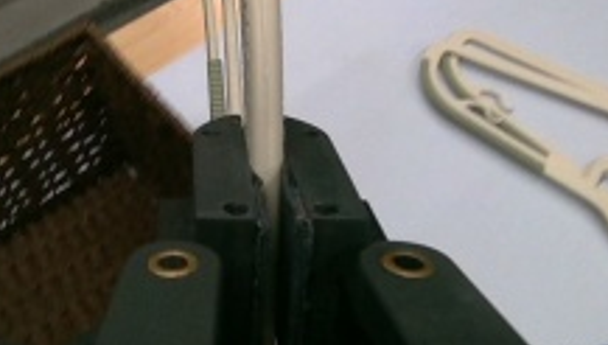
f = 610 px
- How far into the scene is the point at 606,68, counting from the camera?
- 0.479 m.
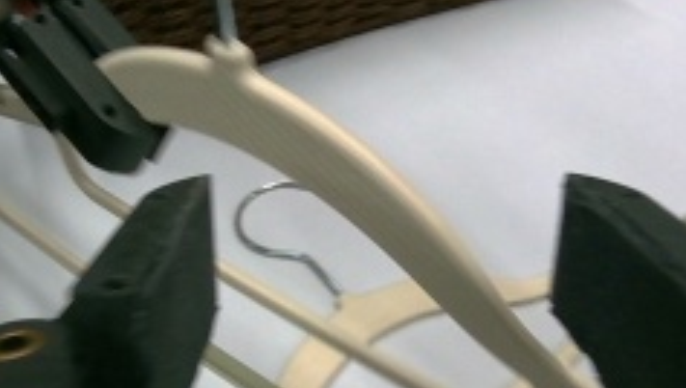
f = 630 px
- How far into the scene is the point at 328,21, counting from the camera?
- 0.388 m.
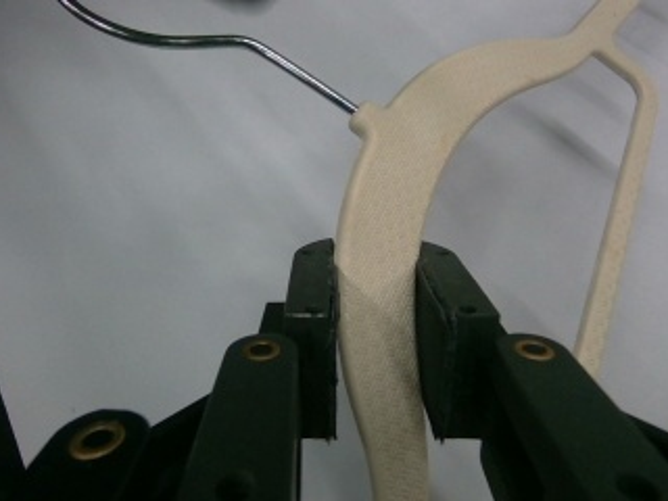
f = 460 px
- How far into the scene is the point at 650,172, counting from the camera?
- 0.154 m.
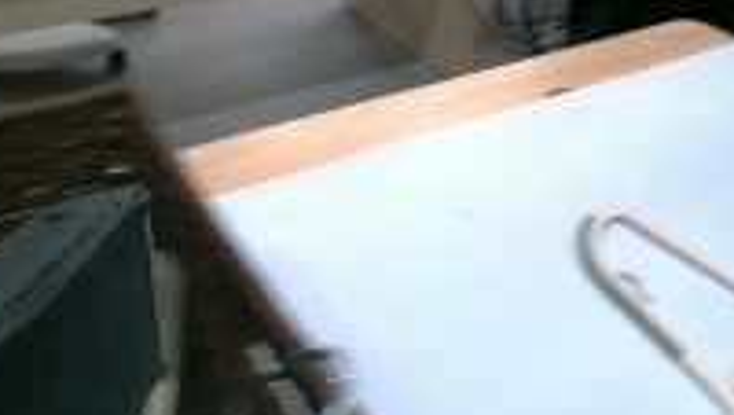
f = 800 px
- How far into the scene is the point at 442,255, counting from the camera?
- 0.468 m.
